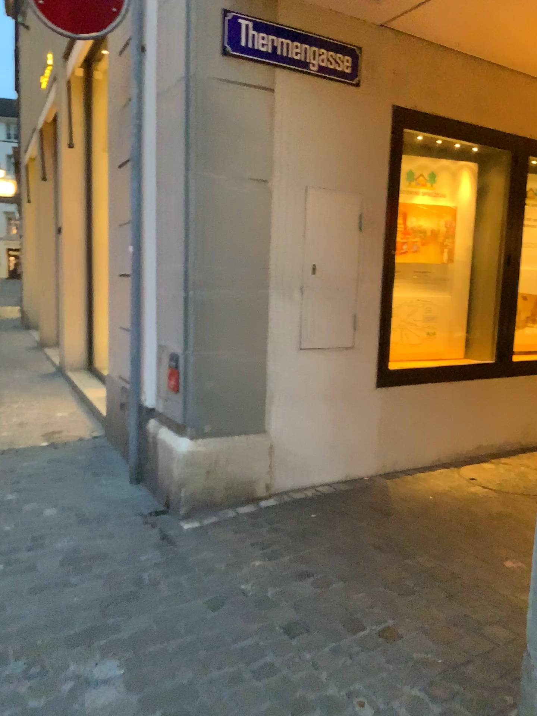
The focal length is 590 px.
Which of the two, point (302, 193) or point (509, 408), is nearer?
point (302, 193)

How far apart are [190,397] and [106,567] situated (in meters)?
0.91

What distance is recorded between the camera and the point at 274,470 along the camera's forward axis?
11.1 feet

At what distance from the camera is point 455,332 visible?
4.36 metres

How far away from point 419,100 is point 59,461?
3239 mm

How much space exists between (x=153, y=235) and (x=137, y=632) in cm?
203

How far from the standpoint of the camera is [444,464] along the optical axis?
163 inches

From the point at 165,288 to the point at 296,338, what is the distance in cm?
78

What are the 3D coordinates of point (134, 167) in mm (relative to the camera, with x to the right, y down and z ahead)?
(-772, -1058, 3447)

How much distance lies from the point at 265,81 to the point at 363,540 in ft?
7.63

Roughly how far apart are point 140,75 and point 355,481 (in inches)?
105

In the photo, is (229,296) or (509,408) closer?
(229,296)

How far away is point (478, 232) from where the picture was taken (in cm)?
423

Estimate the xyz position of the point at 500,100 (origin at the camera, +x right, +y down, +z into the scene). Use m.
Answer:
(1.56, -1.67, 3.97)

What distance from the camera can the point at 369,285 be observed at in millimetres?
3541

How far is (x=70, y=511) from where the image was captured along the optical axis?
3.08m

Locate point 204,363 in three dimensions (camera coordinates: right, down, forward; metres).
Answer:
(-0.33, 0.07, 3.06)

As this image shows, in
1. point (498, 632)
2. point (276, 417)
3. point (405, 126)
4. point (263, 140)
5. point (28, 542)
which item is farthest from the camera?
point (405, 126)

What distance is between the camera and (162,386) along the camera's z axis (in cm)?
331

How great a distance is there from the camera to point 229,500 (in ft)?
10.5

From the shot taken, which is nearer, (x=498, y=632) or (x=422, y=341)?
(x=498, y=632)

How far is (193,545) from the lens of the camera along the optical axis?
8.93 feet

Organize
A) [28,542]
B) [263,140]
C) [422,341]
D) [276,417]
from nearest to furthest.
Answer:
[28,542]
[263,140]
[276,417]
[422,341]
